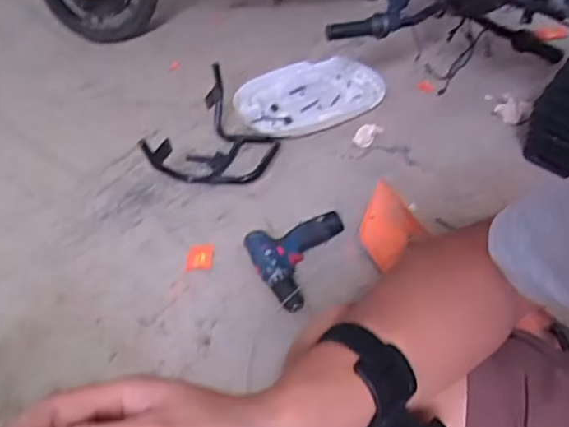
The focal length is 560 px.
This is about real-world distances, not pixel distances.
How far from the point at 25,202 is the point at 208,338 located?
1.892ft

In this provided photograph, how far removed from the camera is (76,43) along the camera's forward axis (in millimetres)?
1796

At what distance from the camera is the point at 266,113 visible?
141.8 centimetres

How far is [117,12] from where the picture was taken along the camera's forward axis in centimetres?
176.7

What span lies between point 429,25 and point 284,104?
0.442 meters

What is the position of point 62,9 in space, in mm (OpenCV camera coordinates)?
(-667, -610, 1709)

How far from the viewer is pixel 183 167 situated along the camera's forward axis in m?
1.280

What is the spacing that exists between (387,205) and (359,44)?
767 millimetres

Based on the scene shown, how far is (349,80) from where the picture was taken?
4.935ft

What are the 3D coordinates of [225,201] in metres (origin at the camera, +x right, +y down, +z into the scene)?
(-0.125, -0.025, 1.192)

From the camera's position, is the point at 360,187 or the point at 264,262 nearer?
the point at 264,262

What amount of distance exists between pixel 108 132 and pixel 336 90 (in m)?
0.594

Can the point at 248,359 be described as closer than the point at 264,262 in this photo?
Yes

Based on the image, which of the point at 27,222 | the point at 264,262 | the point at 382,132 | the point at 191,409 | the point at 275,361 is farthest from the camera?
the point at 382,132

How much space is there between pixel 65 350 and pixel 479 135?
0.999 meters

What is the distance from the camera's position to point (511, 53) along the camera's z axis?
1595 mm

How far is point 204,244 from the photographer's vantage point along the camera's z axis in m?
1.113

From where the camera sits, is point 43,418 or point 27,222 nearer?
point 43,418

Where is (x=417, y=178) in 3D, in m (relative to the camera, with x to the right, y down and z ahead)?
(0.288, -0.075, 1.257)

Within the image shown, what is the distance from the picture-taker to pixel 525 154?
48.81 inches

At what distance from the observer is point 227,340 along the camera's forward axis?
935 mm

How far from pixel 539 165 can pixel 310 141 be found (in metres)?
0.489

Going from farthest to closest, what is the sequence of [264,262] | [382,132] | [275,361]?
[382,132] → [264,262] → [275,361]
